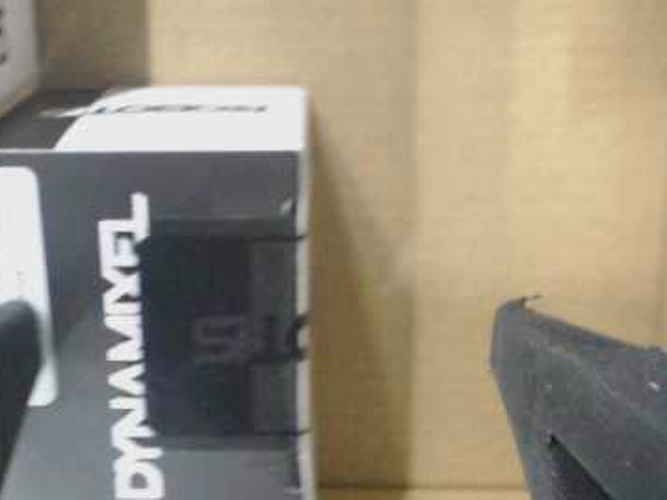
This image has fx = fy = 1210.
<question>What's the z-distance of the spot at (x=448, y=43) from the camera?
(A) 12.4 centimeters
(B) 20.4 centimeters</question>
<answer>(B)</answer>
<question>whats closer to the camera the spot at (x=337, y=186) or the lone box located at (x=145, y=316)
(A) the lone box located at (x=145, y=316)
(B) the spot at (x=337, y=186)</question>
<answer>(A)</answer>
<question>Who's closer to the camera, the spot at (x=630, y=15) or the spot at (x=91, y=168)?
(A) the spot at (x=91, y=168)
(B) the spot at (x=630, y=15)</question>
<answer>(A)</answer>
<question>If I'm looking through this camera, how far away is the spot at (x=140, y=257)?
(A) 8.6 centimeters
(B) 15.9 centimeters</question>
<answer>(B)</answer>
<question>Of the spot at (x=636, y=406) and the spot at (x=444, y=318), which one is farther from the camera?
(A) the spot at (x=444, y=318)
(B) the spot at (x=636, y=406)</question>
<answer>(A)</answer>
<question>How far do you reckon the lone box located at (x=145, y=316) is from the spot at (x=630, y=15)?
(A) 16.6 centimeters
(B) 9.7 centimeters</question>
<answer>(B)</answer>
